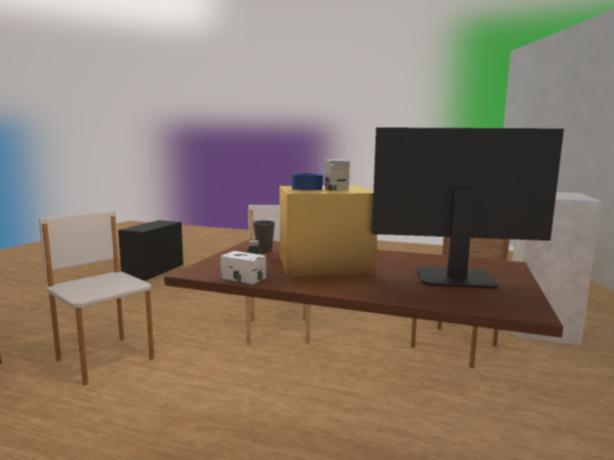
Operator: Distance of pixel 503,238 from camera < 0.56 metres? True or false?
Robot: false
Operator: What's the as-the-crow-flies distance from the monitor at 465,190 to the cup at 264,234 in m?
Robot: 0.73
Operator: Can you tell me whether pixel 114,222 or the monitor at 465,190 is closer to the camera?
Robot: monitor at 465,190
